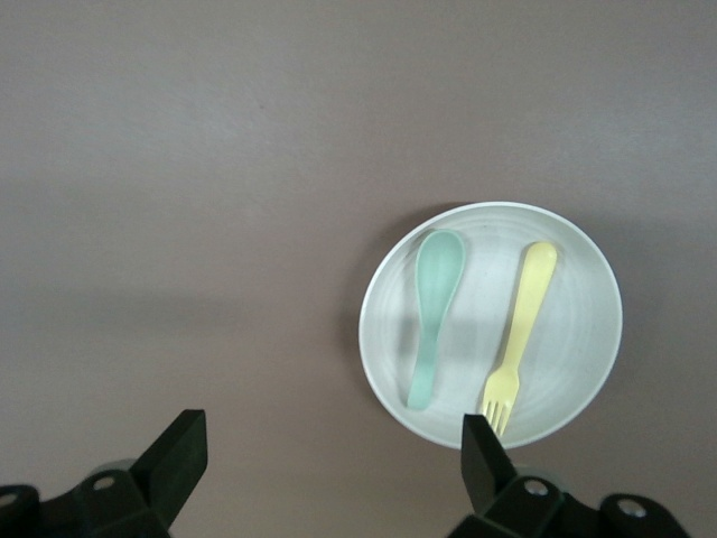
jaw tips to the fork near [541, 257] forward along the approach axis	6.9 inches
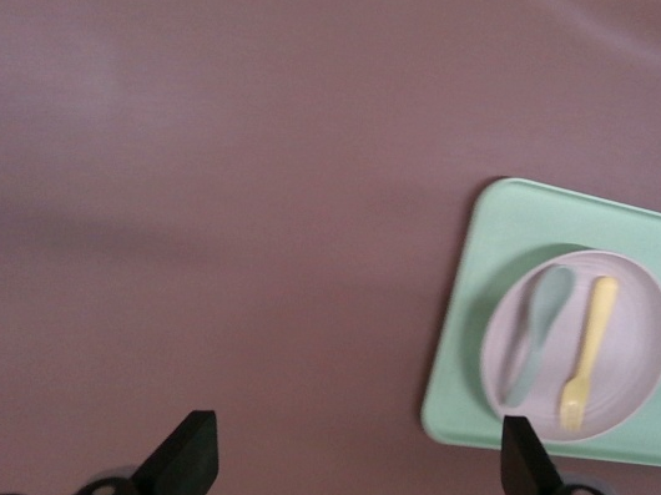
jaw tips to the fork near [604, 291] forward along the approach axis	11.9 inches
